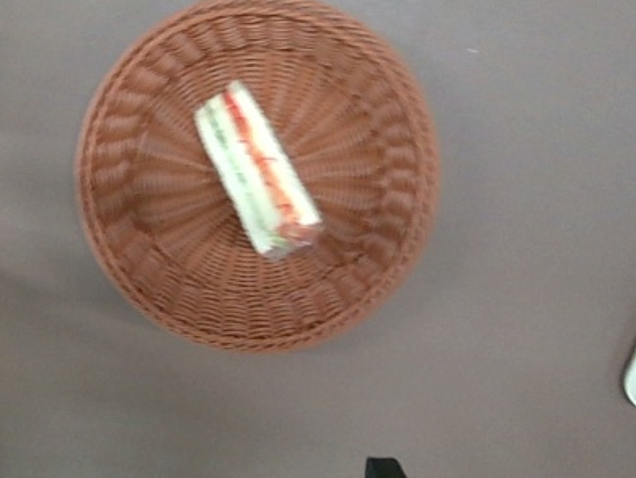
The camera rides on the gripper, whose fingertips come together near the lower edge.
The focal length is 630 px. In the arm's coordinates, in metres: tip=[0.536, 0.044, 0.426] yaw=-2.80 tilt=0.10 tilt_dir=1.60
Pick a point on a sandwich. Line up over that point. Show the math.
Sandwich: pixel (256, 170)
Going straight down, the gripper lands at: (228, 204)
Offset right in the image ≈ 0.023 m
Offset up in the image ≈ 0.038 m
Image right, in the arm's axes = (cos(yaw), sin(yaw)) = (cos(-2.80), sin(-2.80)) = (-0.942, -0.335)
Image up, in the arm's axes = (-sin(yaw), cos(yaw)) = (0.335, -0.942)
Move = offset right · image right + offset up · image up = 0.023 · (-0.942, -0.335) + 0.038 · (0.335, -0.942) = (-0.009, -0.044) m
Goal = tip + move = (0.536, 0.044) + (-0.009, -0.044) = (0.527, 0.000) m
Length of the move = √((-0.009)² + (-0.044)²) = 0.045 m
Lined up already (within 0.02 m)? 0.045 ≥ 0.02, so no
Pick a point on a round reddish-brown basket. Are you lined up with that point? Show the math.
Round reddish-brown basket: pixel (144, 239)
Going straight down, the gripper lands at: (228, 204)
Offset right in the image ≈ -0.077 m
Offset up in the image ≈ -0.031 m
Image right, in the arm's axes = (cos(yaw), sin(yaw)) = (cos(-2.80), sin(-2.80)) = (-0.942, -0.335)
Image up, in the arm's axes = (-sin(yaw), cos(yaw)) = (0.335, -0.942)
Move = offset right · image right + offset up · image up = -0.077 · (-0.942, -0.335) + (-0.031) · (0.335, -0.942) = (0.062, 0.055) m
Goal = tip + move = (0.536, 0.044) + (0.062, 0.055) = (0.598, 0.099) m
Length of the move = √(0.062² + 0.055²) = 0.083 m
Lined up (within 0.02 m)? 0.083 ≥ 0.02, so no
